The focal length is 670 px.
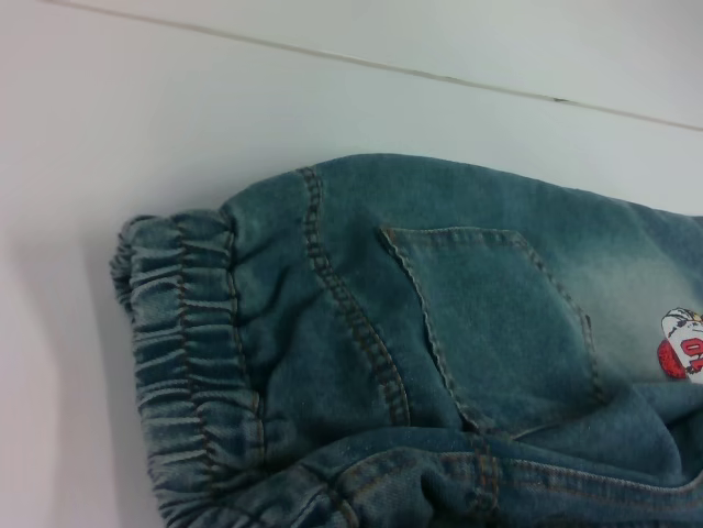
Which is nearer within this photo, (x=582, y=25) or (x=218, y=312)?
(x=218, y=312)

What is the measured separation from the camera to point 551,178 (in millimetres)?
445

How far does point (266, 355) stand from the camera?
0.265m

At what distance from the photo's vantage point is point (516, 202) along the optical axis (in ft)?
1.301

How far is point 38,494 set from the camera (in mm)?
217

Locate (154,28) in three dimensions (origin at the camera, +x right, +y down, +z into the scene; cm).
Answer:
(-9.4, -11.8, 33.3)

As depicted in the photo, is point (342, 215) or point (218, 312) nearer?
point (218, 312)

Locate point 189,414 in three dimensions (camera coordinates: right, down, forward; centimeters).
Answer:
(-5.5, 5.2, 24.1)

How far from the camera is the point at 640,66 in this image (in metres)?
0.613

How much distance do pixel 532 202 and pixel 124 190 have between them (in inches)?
9.43

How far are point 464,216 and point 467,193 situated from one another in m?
0.014

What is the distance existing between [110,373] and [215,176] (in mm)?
105

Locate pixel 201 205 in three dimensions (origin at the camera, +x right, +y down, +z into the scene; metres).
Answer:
(-0.063, -0.028, 0.296)

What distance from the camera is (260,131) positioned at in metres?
0.335

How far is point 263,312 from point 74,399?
0.251ft

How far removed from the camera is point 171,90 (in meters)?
0.319

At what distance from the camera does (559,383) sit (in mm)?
347

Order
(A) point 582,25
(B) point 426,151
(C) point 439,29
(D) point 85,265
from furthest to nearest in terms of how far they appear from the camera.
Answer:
(A) point 582,25
(C) point 439,29
(B) point 426,151
(D) point 85,265

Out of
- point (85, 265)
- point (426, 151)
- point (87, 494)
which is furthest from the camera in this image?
point (426, 151)

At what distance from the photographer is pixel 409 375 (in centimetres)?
28.8

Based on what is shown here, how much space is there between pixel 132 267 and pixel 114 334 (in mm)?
27

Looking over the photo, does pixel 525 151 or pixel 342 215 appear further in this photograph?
pixel 525 151

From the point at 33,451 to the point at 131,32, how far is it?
201mm
